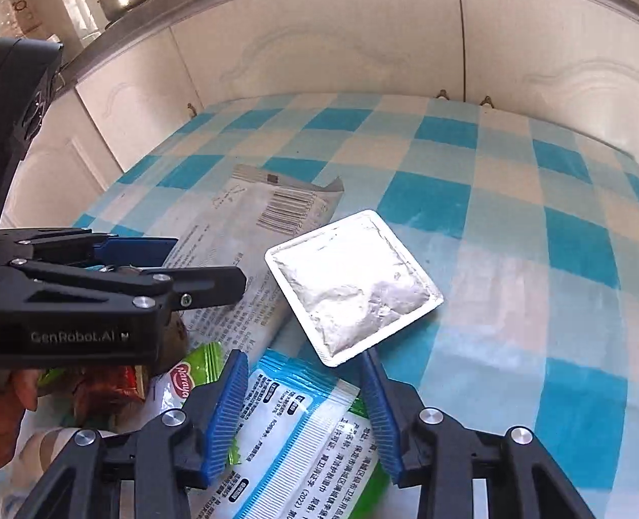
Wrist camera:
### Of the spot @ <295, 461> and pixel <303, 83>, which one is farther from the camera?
pixel <303, 83>

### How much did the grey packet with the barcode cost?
I can't tell its price from the photo

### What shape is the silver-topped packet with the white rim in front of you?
Square with rounded corners

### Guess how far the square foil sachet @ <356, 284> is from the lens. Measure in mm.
~139 mm

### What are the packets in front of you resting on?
They are on a table covered with a blue, white and cream checked tablecloth.

